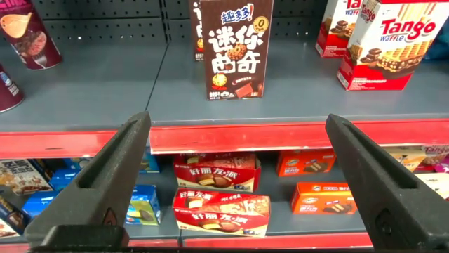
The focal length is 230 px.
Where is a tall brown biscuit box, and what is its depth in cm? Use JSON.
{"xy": [237, 18], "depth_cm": 28.9}
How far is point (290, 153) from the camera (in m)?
0.69
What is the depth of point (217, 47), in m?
0.31
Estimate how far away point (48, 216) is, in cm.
6.4
